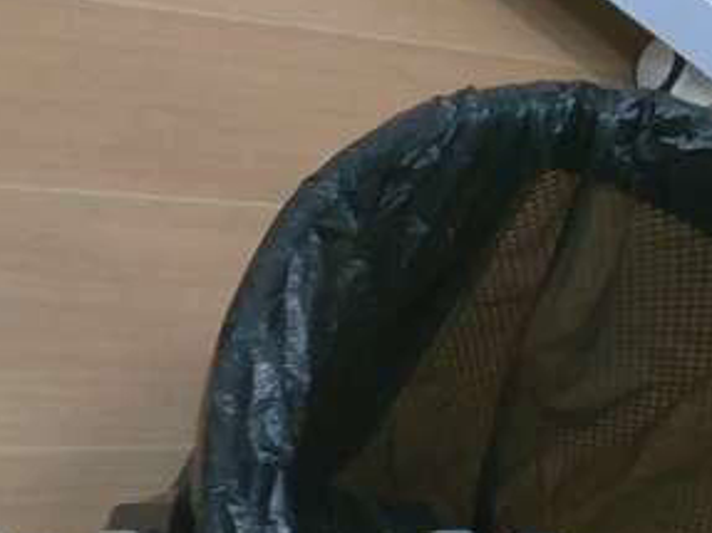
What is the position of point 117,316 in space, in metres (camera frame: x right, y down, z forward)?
(-0.121, 0.025, 0.487)

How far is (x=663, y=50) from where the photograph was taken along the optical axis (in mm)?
707

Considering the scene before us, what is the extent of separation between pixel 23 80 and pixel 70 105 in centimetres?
3.0

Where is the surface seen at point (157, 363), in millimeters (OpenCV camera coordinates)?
(-100, 49, 485)

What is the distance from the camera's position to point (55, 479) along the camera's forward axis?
0.44 metres

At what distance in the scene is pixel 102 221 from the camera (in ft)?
1.68

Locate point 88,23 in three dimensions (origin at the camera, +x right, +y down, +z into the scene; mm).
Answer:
(-161, -146, 577)

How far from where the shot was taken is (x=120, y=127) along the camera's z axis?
54.7cm

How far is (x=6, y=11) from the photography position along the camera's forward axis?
558 millimetres

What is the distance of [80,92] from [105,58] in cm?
3.2

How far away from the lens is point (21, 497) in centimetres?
42.5

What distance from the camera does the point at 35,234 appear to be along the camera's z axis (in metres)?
0.49

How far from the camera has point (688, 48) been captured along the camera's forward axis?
2.217 ft

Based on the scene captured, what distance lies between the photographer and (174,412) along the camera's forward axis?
473 millimetres
